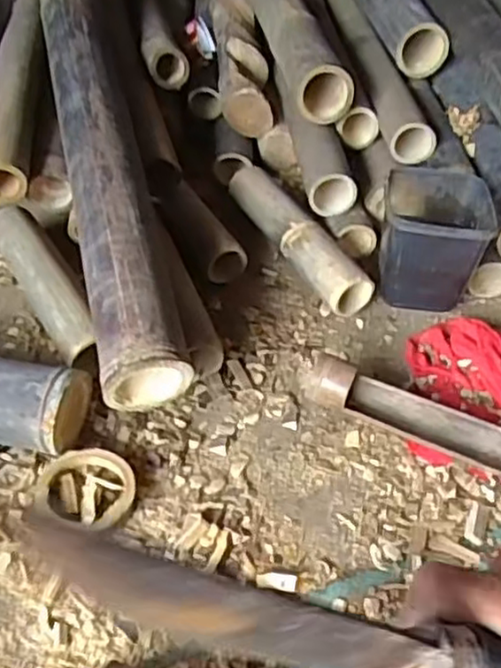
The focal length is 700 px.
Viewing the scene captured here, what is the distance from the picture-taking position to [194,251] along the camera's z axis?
0.791 metres

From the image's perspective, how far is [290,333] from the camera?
751mm

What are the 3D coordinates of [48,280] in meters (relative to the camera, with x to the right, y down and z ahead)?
(-0.198, -0.052, 0.710)

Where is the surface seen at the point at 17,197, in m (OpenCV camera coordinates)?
(-0.236, -0.139, 0.735)

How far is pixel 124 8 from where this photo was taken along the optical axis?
958mm

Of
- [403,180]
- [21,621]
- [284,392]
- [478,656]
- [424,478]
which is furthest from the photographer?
[403,180]

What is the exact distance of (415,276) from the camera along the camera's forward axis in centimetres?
72.5

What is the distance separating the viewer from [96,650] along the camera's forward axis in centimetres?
52.0

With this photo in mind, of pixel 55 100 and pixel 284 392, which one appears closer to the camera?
pixel 284 392

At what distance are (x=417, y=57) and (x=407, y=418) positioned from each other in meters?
0.530

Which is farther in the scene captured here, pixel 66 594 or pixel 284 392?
pixel 284 392

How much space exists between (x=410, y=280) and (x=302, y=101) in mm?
246

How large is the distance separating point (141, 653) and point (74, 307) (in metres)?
0.318

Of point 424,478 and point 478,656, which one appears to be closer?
point 478,656

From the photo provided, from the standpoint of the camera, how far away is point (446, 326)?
75.4 cm

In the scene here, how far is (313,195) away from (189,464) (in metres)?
0.334

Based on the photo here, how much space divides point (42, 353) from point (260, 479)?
25.5 centimetres

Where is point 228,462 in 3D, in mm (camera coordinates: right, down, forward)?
(-19, 115, 637)

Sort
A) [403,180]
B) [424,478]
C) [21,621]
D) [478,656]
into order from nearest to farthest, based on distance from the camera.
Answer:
[478,656], [21,621], [424,478], [403,180]

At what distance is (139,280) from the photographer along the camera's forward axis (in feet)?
2.011

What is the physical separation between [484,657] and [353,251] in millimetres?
611

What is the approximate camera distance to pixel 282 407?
26.76 inches

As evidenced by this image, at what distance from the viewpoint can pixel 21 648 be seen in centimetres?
51.9
